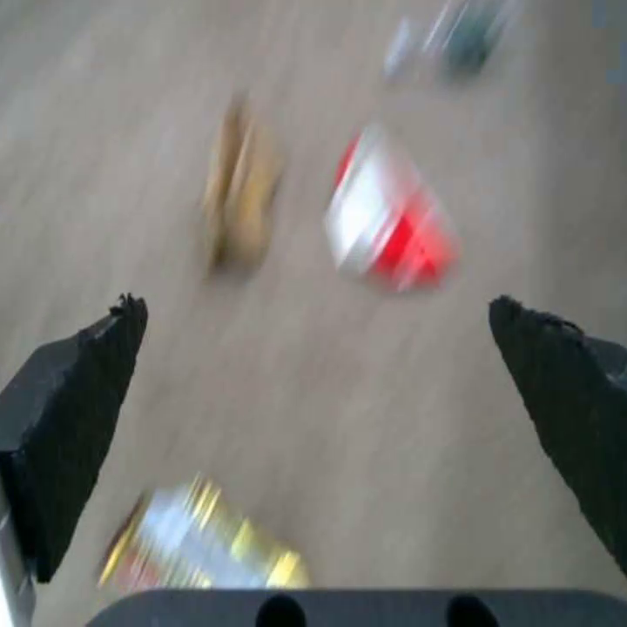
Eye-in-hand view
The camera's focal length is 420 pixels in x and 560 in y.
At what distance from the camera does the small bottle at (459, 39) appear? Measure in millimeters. 599 mm
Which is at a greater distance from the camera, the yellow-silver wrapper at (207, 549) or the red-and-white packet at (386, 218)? the red-and-white packet
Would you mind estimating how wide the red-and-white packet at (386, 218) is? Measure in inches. 5.5 in
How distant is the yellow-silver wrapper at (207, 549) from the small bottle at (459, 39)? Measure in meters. 0.595 m
